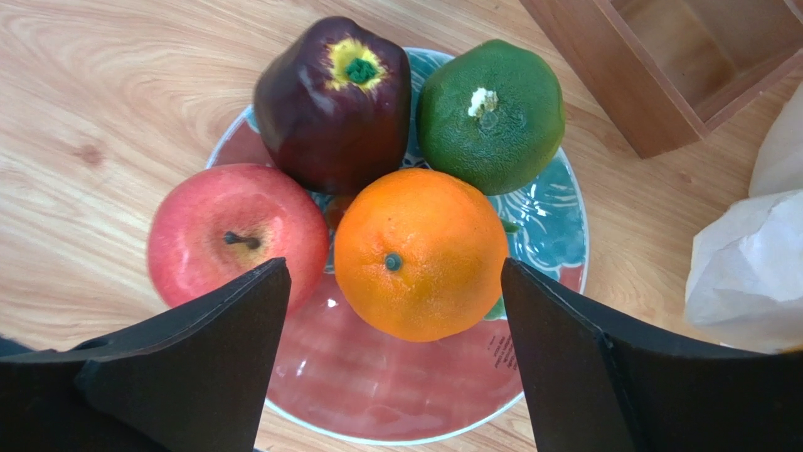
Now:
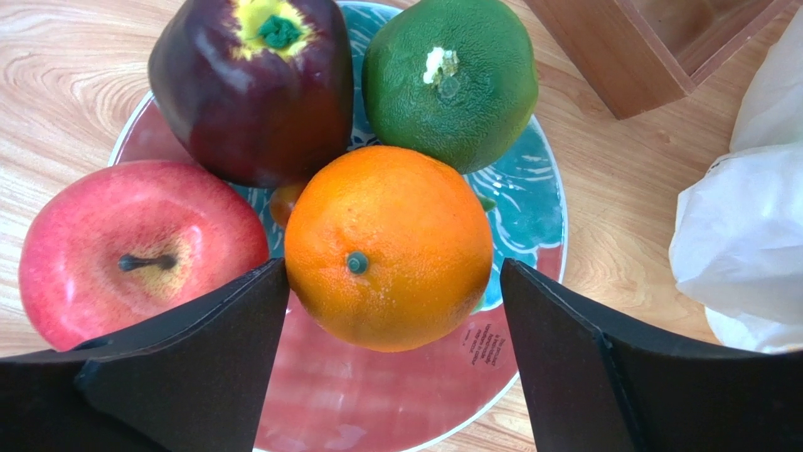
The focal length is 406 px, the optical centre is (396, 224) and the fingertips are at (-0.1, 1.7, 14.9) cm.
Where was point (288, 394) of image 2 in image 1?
[329, 377]
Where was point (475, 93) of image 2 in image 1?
[510, 126]
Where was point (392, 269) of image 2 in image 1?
[421, 269]
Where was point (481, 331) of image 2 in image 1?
[505, 338]
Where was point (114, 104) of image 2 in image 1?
[210, 121]
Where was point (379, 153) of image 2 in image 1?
[417, 174]
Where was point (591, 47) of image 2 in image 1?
[617, 94]
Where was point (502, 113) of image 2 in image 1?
[532, 144]
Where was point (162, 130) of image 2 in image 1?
[252, 142]
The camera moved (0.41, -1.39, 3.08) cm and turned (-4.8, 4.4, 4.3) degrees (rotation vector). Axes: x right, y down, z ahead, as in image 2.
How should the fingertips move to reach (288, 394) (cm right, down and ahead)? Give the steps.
In image 1: (329, 377)
Lens distortion: small
Corrected for the turn = (329, 377) rotated by (4.8, -4.4, -4.3) degrees = (309, 347)
Parallax in y = 347 - 394 = -47 px
Pixels from centre = 347 - 224 = 123 px
Depth = (focal length · move down - pixels from centre · move ahead) / parallax = (406 · (-1.39) - 123 · 3.08) / (-47) = (-564.34 - 378.84) / (-47) = -943.18 / (-47) = 20.1 cm
Right of the camera = (x - centre x) · depth / focal length = (288 - 396) · 20.1 / 406 = -5.3 cm
Down from the camera = (y - centre y) · depth / focal length = (394 - 224) · 20.1 / 406 = 8.4 cm
Offset = (right, down, depth) - fingertips = (-5.3, 8.4, 20.1) - (-0.1, 1.7, 14.9) = (-5.2, 6.7, 5.2) cm
Would closing now pinch that exact spot? no
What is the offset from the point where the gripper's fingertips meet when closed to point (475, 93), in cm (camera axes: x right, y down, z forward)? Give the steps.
In image 1: (510, 126)
Lens distortion: small
Corrected for the turn = (510, 126) rotated by (4.8, -4.4, -4.3) degrees = (470, 84)
Parallax in y = 84 - 93 = -9 px, too small to triangulate
Depth ≈ 14.9 cm
Right of the camera = (x - centre x) · depth / focal length = (475 - 396) · 14.9 / 406 = 2.9 cm
Down from the camera = (y - centre y) · depth / focal length = (93 - 224) · 14.9 / 406 = -4.8 cm
Offset = (right, down, depth) - fingertips = (2.9, -4.8, 14.9) - (-0.1, 1.7, 14.9) = (3.0, -6.5, 0.0) cm
Would closing now pinch that exact spot? no
